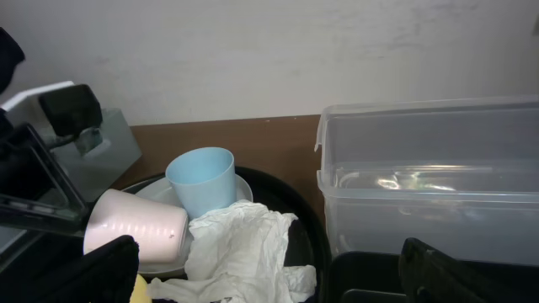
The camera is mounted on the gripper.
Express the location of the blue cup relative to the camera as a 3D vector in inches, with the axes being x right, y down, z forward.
(-3.3, 1.1, 13.7)
